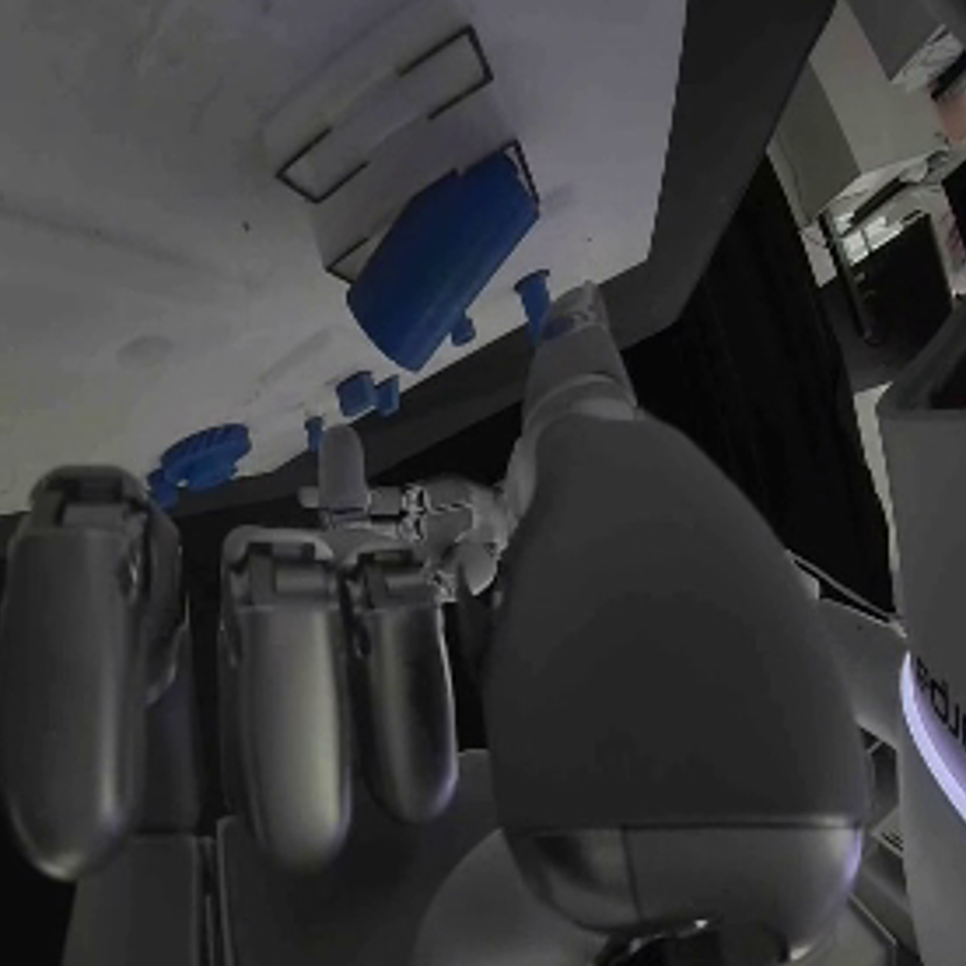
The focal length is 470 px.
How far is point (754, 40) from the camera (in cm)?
13.0
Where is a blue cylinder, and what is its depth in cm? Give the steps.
Position in the image: (453, 239)
Edges: (397, 218), (484, 283)
Size in pixels = √((484 − 397)² + (283 − 218)²) = 109 px
True size ≈ 3.0 cm
Depth = focal length × true size ÷ size in pixels = 470 × 3.0 ÷ 109 = 12.9 cm
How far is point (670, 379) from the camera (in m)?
1.291
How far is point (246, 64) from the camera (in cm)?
8.2
